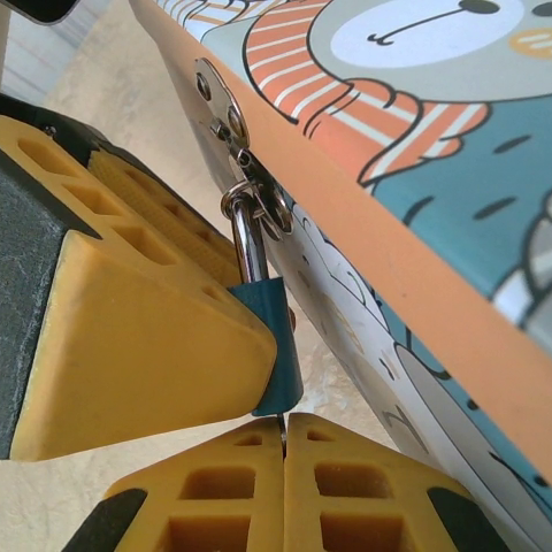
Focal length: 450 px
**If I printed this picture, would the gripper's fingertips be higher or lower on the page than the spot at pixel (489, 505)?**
Higher

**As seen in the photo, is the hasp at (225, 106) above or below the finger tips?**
Above

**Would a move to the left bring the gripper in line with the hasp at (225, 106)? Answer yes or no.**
Yes

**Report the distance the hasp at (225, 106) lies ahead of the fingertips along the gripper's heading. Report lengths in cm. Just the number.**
1.6

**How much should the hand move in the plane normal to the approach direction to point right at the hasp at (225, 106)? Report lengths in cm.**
1.1 left, 6.3 up

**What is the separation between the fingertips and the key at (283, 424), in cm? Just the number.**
0.9

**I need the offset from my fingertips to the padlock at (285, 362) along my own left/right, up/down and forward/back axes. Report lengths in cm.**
0.0 left, 1.7 up, 0.2 forward

